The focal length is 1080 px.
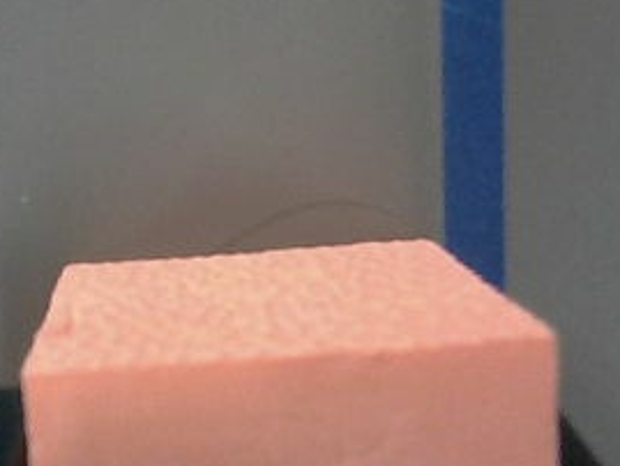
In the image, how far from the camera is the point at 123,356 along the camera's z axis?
0.116 metres

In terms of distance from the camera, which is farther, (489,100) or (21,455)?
(489,100)

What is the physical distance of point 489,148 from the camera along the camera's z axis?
176 mm

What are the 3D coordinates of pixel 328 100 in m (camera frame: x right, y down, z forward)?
(0.003, -0.021, 0.171)

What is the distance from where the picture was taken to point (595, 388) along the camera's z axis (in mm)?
185

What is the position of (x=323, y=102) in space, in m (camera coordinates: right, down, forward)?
(0.002, -0.021, 0.171)

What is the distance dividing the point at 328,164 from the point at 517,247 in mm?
34

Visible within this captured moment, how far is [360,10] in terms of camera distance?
0.555 feet

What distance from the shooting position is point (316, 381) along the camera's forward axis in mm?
115

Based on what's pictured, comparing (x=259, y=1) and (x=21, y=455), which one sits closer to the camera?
(x=21, y=455)

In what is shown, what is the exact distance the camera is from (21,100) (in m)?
0.163

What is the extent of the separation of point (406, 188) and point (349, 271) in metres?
0.025

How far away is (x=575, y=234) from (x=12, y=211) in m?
0.090

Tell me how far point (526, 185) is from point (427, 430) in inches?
2.79

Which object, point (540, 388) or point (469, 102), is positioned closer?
point (540, 388)

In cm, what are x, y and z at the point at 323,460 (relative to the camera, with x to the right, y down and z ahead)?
(0.1, 2.4, 11.6)

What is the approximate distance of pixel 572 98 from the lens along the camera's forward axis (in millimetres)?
177

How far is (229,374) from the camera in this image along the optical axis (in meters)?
0.113

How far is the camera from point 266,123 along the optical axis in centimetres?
17.0

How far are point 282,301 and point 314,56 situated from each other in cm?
4.7

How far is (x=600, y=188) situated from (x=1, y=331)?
9.9 cm
